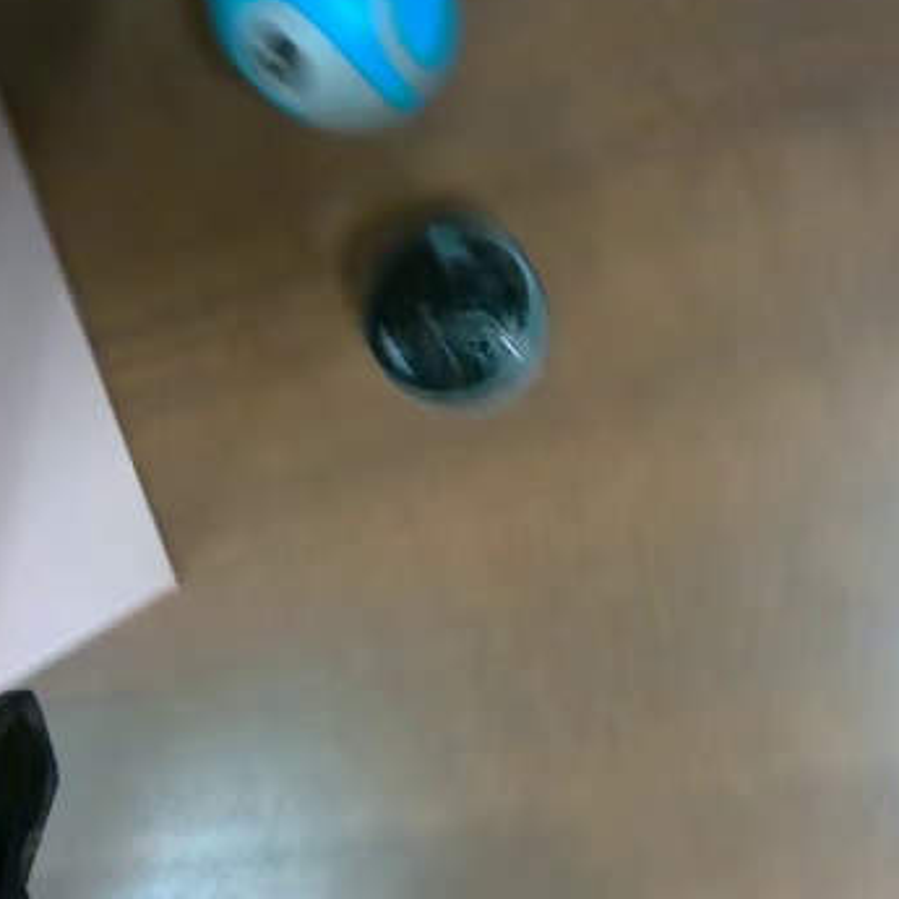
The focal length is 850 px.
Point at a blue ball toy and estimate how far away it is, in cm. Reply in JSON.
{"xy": [337, 27], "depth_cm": 20.2}
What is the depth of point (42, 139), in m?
0.288
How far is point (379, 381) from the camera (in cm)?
27.3
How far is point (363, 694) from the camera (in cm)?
29.5
